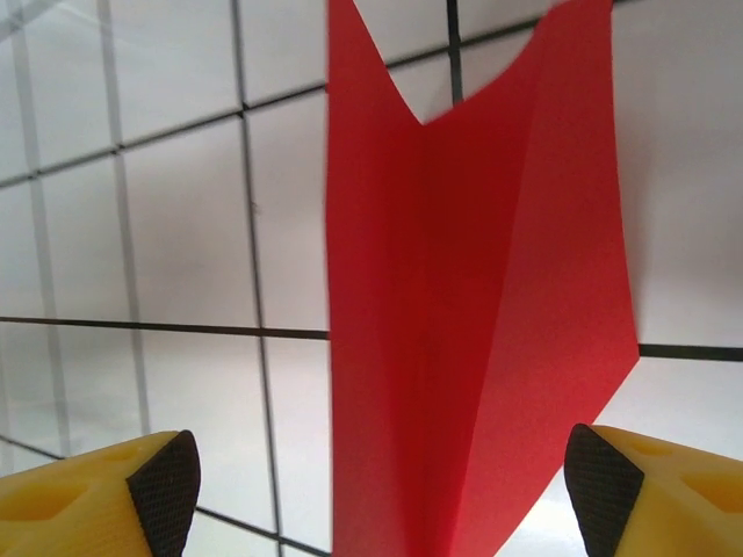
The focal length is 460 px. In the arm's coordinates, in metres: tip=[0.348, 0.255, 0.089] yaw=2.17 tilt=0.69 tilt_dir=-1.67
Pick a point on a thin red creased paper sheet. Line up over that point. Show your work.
Thin red creased paper sheet: at (483, 337)
Going straight down, the gripper lands at: (492, 377)
Gap right in the picture ≈ -0.005 m
Gap up in the picture ≈ 0.013 m
Picture right, in the arm's axes = (cos(yaw), sin(yaw)) = (cos(2.17), sin(2.17)) = (-0.564, 0.826)
Picture up, in the arm's axes = (-sin(yaw), cos(yaw)) = (-0.826, -0.564)
Move = gap right * picture right + gap up * picture up = -0.005 * (-0.564, 0.826) + 0.013 * (-0.826, -0.564) = (-0.008, -0.011) m
Goal = tip + move = (0.348, 0.255) + (-0.008, -0.011) = (0.340, 0.244) m
Distance to move = sqrt((-0.008)^2 + (-0.011)^2) = 0.014 m
Lined up to begin with (within 0.02 m)? 0.014 < 0.02, so yes
